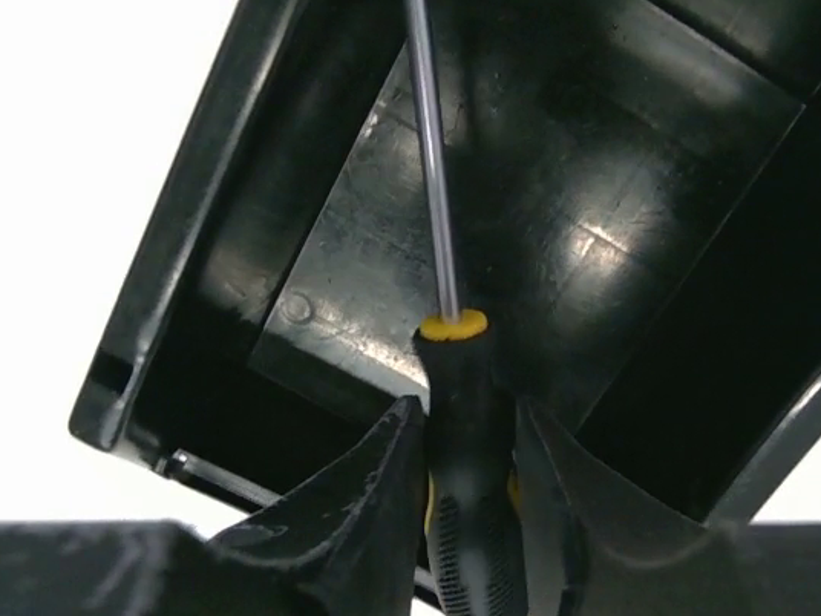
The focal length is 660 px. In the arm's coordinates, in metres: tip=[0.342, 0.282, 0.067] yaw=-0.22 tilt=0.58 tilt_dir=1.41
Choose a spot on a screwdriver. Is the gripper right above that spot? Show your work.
Screwdriver: at (469, 524)
Where the gripper would land: (471, 409)
Gap right in the image: about 0.001 m
Gap up in the image: about -0.016 m
Image right, in the arm's axes = (cos(yaw), sin(yaw)) = (cos(-0.22), sin(-0.22)) = (0.976, -0.218)
Image up, in the arm's axes = (-sin(yaw), cos(yaw)) = (0.218, 0.976)
Move = gap right * image right + gap up * image up = 0.001 * (0.976, -0.218) + (-0.016) * (0.218, 0.976) = (-0.003, -0.016) m
Target = tip + move = (0.342, 0.282) + (-0.003, -0.016) = (0.339, 0.266) m
Distance to move = sqrt((-0.003)^2 + (-0.016)^2) = 0.016 m
Lined up (within 0.02 m)? 0.016 < 0.02, so yes
